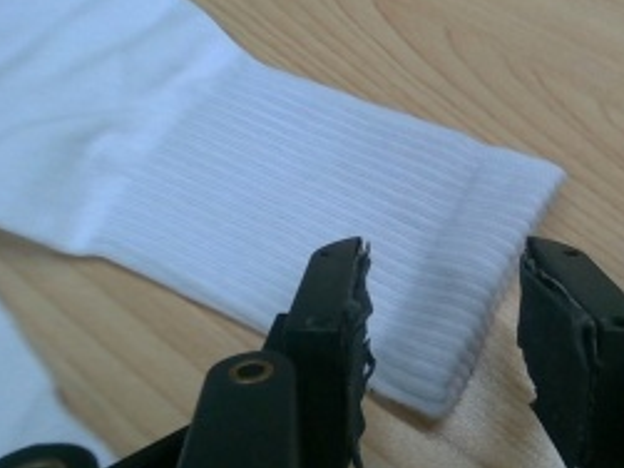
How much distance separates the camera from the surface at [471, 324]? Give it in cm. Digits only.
11.9
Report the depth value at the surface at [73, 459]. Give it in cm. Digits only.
6.2
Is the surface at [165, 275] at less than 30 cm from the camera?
Yes
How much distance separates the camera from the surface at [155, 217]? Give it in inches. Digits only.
6.1
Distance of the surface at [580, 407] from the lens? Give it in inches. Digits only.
2.8
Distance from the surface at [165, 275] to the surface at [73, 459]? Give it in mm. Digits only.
85
